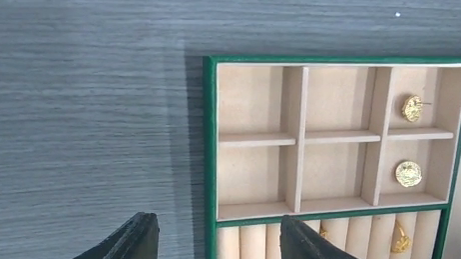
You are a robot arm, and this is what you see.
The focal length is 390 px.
How much distance lies between the green box at (292, 122) and the tiny round stud at (408, 172), point to point in millimetres? No need to be exact. Answer in a sentence.
It's about 87 millimetres.
Would you mind estimating how wide the tiny round stud at (408, 172) is in millimetres? No need to be exact. Tell me briefly.
17 millimetres or so.
Depth to the tiny round stud at (408, 172), please. In millimetres, please. No need to be exact. Tell me briefly.
Roughly 251 millimetres from the viewpoint.
What is the depth value of the green box in millimetres? No need to be exact. Answer in a sentence.
I'd estimate 229 millimetres.
